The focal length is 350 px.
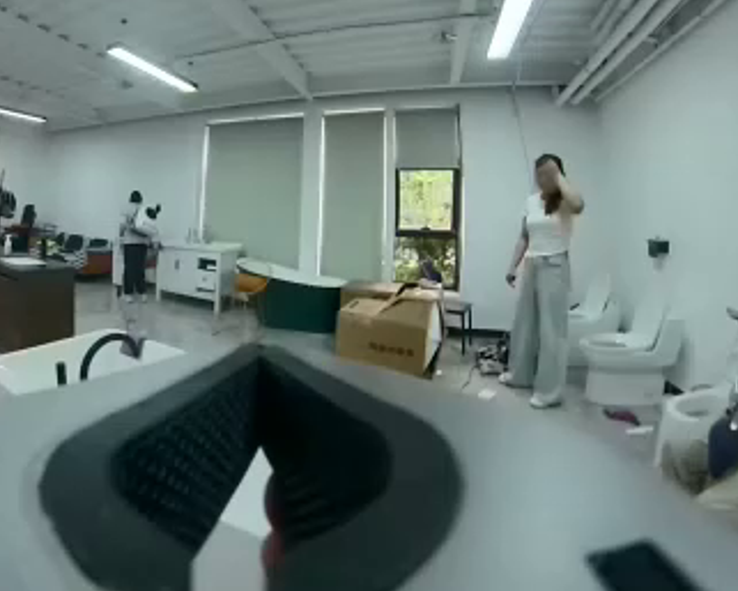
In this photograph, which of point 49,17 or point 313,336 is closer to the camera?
point 49,17

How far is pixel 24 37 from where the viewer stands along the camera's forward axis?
4.990 ft

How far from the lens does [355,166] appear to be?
3936mm

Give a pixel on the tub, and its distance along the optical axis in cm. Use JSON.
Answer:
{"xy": [44, 369], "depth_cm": 111.1}

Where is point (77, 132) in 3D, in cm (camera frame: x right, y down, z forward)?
(-495.9, -252.8, 413.6)

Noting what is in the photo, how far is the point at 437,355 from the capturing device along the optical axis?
2856 mm

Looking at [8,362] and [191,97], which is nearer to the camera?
[8,362]

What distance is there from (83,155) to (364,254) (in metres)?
4.940

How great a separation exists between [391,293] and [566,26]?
2.880 m

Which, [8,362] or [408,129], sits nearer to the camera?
[8,362]

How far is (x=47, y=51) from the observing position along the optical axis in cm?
190.1

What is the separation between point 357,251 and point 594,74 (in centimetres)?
305.2

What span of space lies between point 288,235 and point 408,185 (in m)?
1.566

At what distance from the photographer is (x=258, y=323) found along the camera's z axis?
12.502 feet

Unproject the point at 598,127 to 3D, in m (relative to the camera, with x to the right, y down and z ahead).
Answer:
(2.619, -1.605, 3.379)

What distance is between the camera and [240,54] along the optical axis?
2671mm

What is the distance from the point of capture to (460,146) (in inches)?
147.57

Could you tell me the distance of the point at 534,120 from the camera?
3504mm
